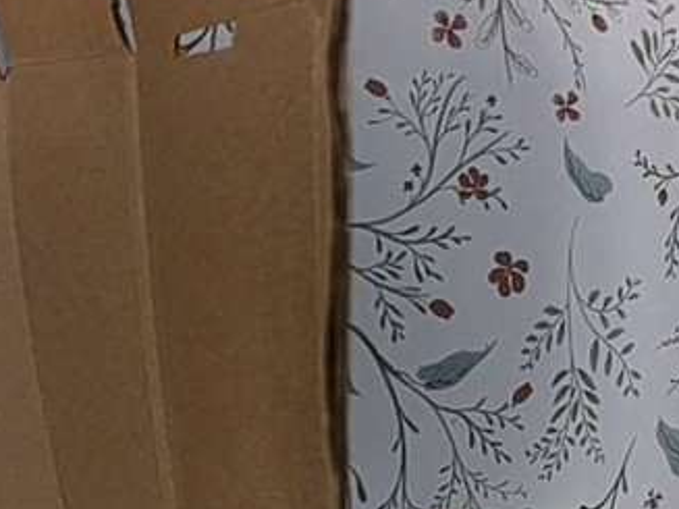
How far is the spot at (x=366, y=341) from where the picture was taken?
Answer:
approx. 25.5 centimetres
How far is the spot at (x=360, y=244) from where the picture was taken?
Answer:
approx. 25.0 centimetres
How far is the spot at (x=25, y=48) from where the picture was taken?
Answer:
approx. 20.3 centimetres
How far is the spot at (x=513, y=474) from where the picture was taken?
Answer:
approx. 27.2 centimetres
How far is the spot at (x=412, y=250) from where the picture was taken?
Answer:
approx. 25.4 centimetres
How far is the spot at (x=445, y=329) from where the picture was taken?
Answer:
approx. 25.9 centimetres
